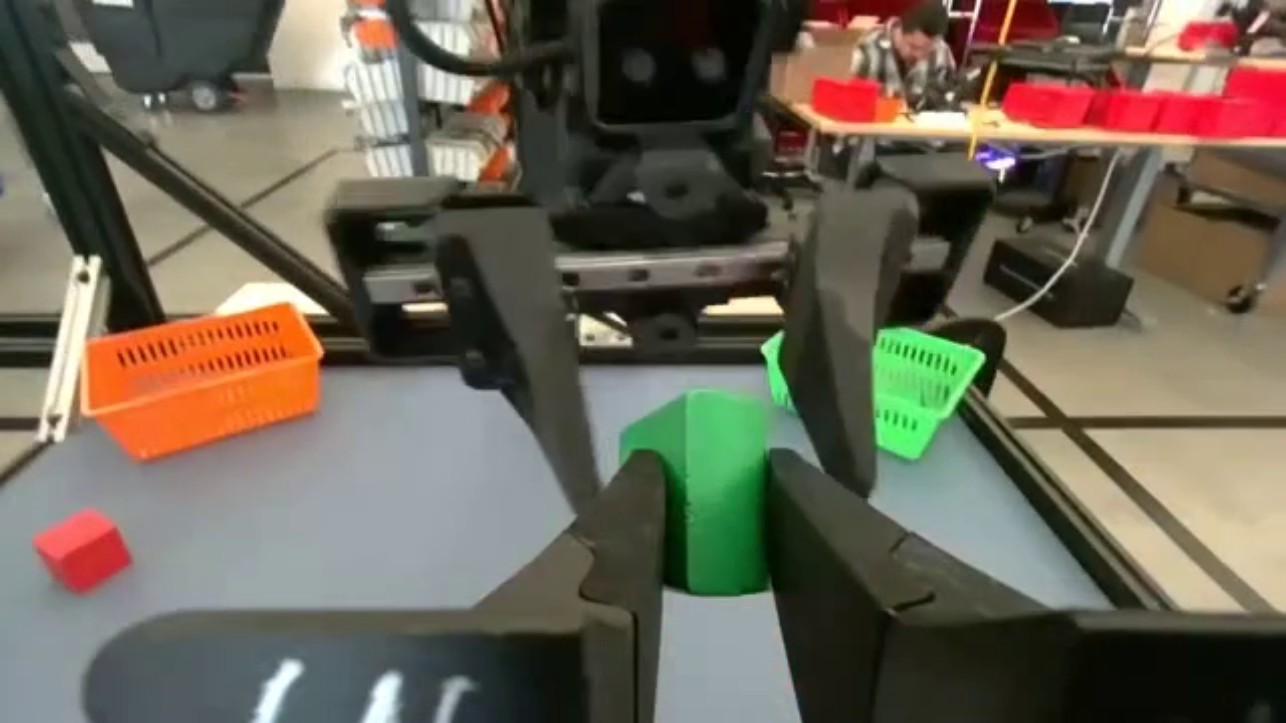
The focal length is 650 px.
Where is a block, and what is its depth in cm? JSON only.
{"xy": [708, 430], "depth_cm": 10.3}
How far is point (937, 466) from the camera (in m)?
0.485
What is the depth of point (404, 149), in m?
2.413
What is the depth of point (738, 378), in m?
0.582
